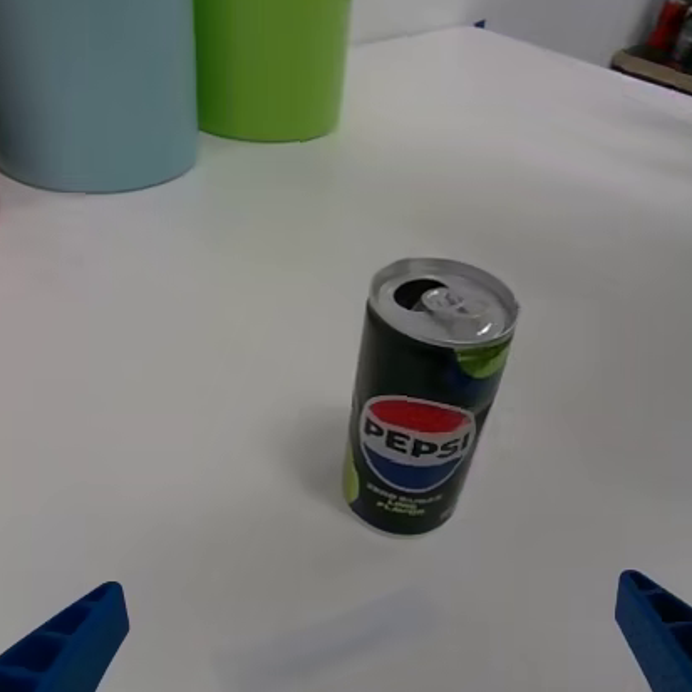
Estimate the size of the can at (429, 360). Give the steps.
True span ≈ 11.2 cm
Endpoints: (389, 531), (453, 262)
Span in pixels = √((453 - 389)² + (531 - 262)²) = 277 px
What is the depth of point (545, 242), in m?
0.489
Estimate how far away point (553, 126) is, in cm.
68.0
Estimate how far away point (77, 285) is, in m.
0.376
